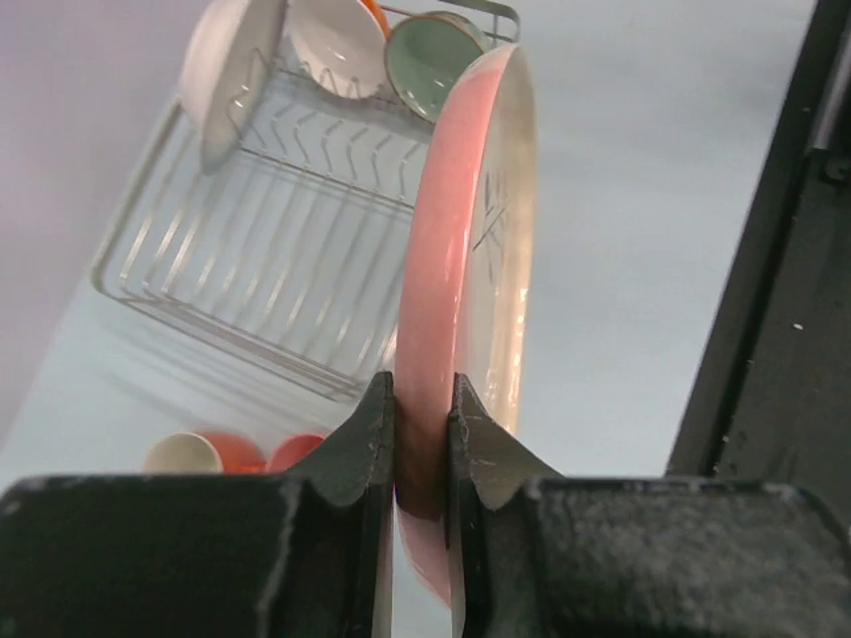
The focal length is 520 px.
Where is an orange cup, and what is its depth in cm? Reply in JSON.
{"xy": [184, 452], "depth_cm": 48.8}
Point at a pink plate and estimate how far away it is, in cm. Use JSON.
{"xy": [456, 255], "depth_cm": 11.5}
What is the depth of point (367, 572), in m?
0.064
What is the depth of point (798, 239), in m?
0.507
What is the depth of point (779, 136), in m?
0.530
